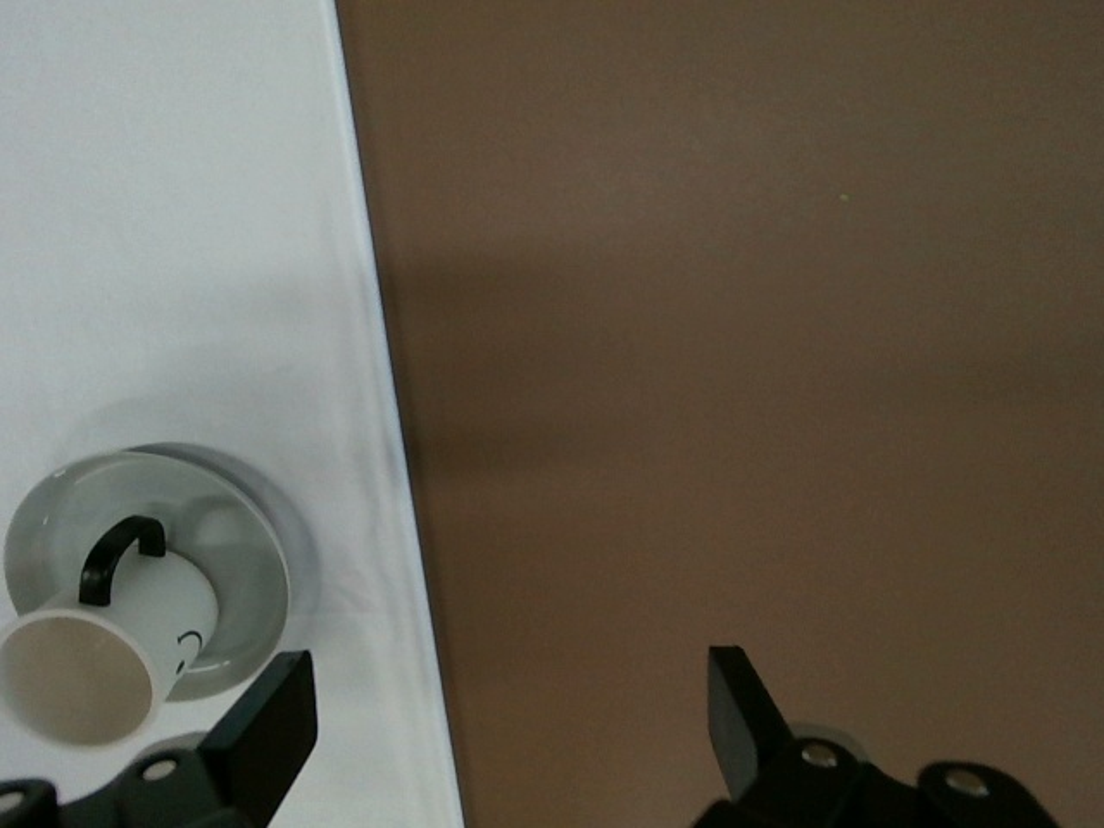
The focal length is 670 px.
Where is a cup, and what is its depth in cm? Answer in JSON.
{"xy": [94, 663], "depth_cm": 38.2}
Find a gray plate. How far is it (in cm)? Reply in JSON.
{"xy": [216, 526], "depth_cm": 44.2}
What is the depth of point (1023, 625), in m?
0.48
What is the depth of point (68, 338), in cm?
41.3
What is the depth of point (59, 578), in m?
0.44
